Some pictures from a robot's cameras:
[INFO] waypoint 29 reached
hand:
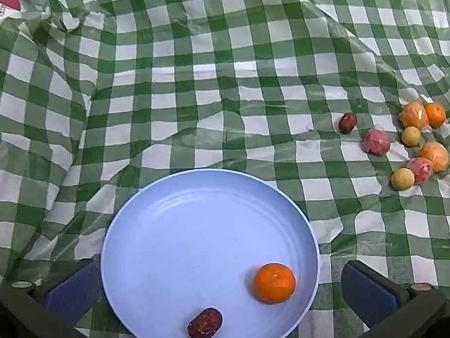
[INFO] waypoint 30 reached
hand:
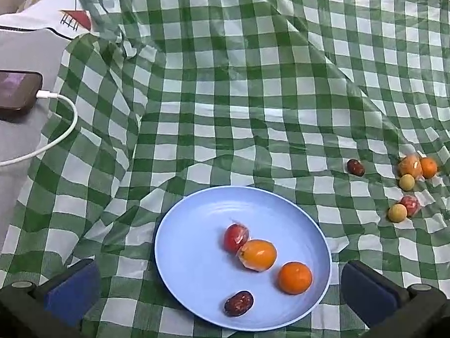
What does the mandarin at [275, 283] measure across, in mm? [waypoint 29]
About 38 millimeters.
